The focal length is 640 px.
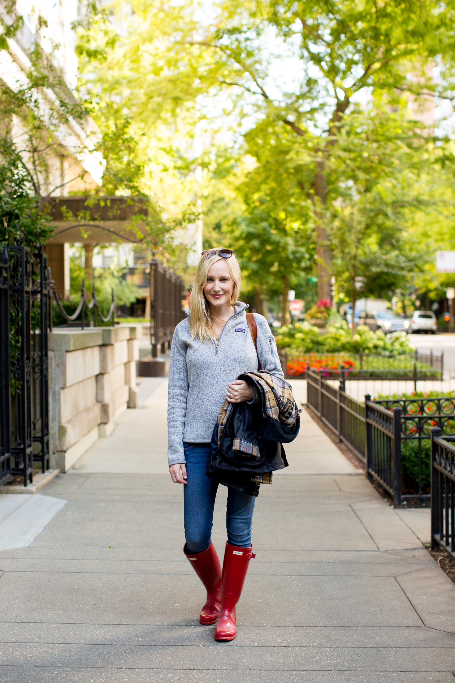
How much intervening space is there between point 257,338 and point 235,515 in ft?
2.91

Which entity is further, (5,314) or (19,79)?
(19,79)

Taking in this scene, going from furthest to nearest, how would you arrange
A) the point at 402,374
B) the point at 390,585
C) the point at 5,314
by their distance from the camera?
the point at 402,374 > the point at 5,314 > the point at 390,585

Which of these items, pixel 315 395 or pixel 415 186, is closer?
pixel 315 395

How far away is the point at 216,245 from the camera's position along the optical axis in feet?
134

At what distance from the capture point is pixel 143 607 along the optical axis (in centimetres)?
356

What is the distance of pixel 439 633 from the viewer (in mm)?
3271

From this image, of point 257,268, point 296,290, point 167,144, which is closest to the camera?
point 167,144

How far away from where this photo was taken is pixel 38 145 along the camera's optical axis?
30.7 ft

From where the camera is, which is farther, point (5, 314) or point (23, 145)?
point (23, 145)

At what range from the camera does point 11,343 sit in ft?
19.3

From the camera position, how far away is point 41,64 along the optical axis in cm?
931

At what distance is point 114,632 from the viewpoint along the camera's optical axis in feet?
10.6

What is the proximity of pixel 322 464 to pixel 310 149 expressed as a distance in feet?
50.8

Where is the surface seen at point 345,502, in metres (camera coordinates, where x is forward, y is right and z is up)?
(5.77, 1.07, -1.45)

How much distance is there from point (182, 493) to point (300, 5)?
8.09 metres

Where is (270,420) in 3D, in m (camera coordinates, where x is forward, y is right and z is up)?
(2.95, 0.20, -0.36)

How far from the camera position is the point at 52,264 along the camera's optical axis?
61.0ft

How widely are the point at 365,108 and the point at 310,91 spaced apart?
1.95 meters

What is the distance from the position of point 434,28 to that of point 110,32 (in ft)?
17.6

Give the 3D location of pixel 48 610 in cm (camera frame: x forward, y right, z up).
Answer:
(349, -98, -146)

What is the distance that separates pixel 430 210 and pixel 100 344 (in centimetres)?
1410

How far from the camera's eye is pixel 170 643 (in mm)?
3135
